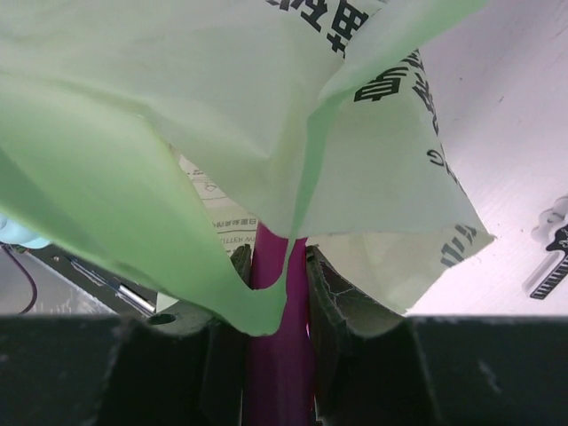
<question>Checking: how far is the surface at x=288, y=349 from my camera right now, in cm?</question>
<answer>10.2</answer>
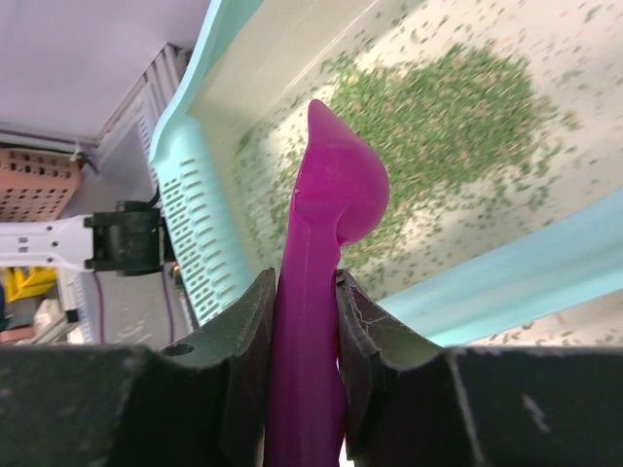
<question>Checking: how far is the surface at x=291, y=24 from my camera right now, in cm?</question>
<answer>36.5</answer>
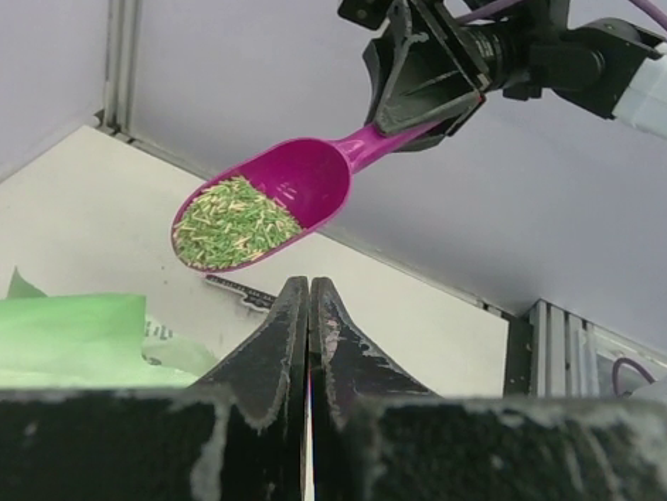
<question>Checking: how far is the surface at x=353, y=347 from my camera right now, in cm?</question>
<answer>9.7</answer>
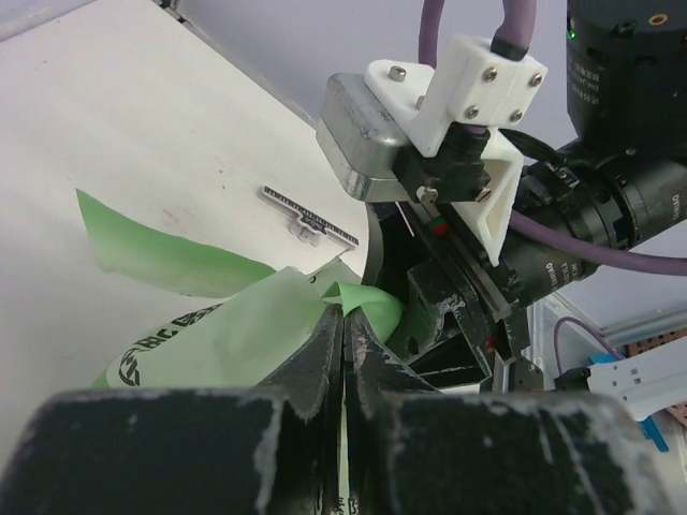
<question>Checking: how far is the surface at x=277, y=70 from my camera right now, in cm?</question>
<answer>66.8</answer>
